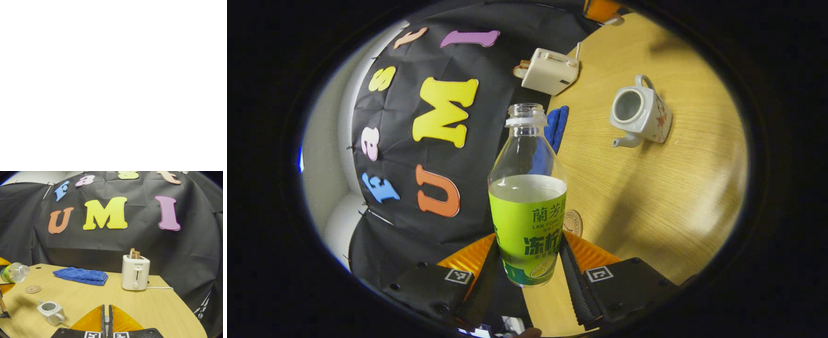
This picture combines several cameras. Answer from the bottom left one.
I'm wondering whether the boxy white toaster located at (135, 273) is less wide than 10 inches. Yes.
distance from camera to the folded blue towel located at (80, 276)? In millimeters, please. Approximately 549 millimeters.
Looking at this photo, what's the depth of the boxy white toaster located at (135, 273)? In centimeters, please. Approximately 40.8 centimeters.
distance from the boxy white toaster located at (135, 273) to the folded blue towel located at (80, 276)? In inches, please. Approximately 12.5 inches.
